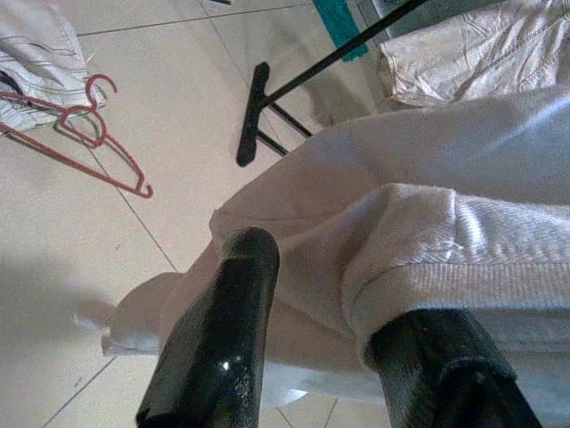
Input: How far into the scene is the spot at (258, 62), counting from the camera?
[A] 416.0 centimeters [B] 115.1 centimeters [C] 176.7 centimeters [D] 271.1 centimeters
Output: B
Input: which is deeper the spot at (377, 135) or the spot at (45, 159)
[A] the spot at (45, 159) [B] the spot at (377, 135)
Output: A
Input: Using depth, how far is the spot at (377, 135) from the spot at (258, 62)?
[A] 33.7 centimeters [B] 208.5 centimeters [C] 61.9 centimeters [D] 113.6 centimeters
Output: D
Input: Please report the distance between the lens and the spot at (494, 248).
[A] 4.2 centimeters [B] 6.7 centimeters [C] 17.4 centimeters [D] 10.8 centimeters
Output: B
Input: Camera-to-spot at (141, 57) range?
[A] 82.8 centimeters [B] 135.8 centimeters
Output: A
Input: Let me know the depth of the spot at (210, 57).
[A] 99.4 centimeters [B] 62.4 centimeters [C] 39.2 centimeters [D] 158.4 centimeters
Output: A
